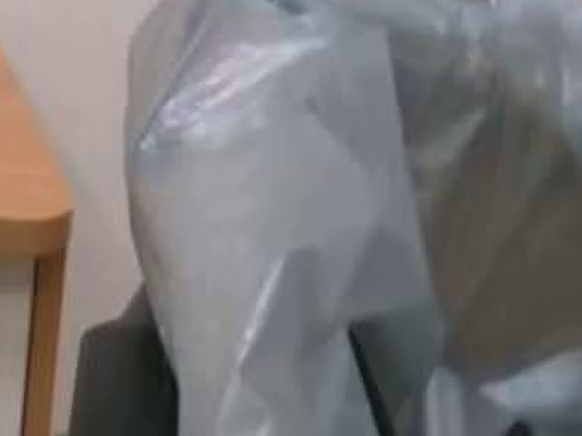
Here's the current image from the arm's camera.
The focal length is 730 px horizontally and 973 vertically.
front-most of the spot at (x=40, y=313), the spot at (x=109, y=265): The spot at (x=40, y=313)
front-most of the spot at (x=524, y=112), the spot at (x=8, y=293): The spot at (x=524, y=112)
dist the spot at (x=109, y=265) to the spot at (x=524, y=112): 569 mm
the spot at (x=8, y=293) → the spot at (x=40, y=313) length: 17 mm
